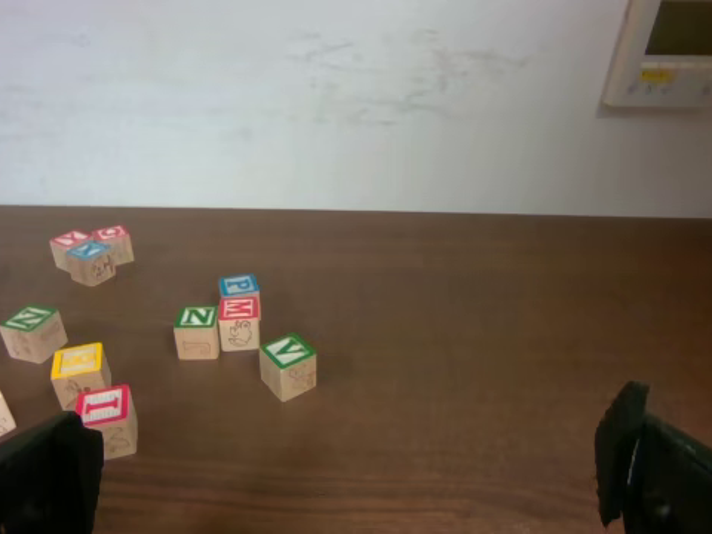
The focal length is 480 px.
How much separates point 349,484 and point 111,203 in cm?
49.9

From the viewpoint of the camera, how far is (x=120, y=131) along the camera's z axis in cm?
56.0

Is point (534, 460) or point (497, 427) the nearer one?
point (534, 460)

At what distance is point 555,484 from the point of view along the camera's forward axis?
29.0 cm

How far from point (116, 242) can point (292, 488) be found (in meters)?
0.318

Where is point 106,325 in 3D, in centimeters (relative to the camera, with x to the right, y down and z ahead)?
(-21.3, 5.0, 39.5)

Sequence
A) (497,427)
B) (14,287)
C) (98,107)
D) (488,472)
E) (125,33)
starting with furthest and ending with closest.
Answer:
(98,107), (125,33), (14,287), (497,427), (488,472)

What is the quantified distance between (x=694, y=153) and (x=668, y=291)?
0.248 meters

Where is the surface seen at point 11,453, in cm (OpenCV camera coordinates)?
(-5.0, 2.7, 6.6)

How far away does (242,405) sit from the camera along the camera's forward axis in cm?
32.6

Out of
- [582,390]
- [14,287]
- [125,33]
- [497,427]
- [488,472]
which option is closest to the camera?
[488,472]

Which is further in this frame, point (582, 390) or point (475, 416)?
point (582, 390)

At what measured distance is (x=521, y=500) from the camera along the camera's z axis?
0.916 feet

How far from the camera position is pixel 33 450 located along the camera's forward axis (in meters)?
0.069

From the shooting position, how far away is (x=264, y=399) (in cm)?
33.3

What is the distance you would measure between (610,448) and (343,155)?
538mm

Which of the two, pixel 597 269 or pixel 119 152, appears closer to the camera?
pixel 597 269

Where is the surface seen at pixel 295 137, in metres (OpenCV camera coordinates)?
(-0.074, -0.158, 0.582)

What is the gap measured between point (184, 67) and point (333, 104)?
17.4 cm

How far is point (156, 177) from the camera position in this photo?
0.592 meters

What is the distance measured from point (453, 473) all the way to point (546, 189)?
46.1 centimetres

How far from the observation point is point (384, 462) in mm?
295

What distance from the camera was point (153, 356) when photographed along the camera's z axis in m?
0.363
